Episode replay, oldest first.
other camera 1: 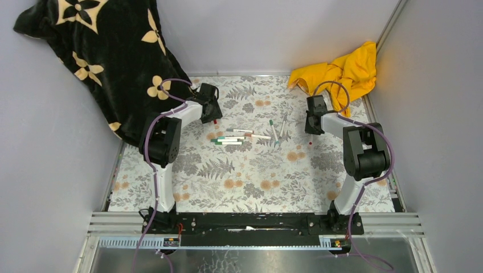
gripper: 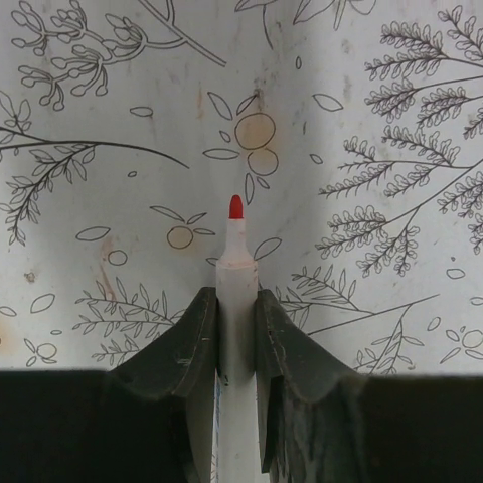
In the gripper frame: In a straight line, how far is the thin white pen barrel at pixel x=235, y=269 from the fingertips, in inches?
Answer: 0.7 inches.
